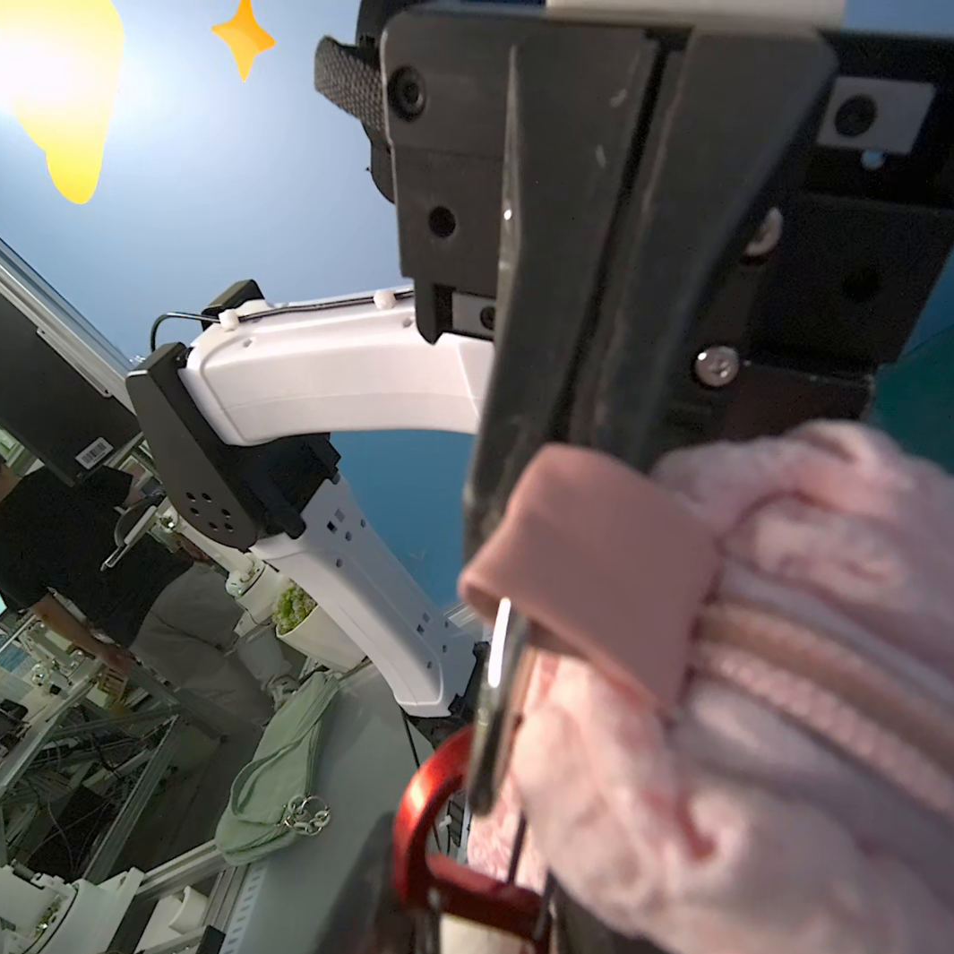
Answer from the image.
What is the lateral distance, with direction, from the gripper tips to the red carabiner?
0.4 cm left

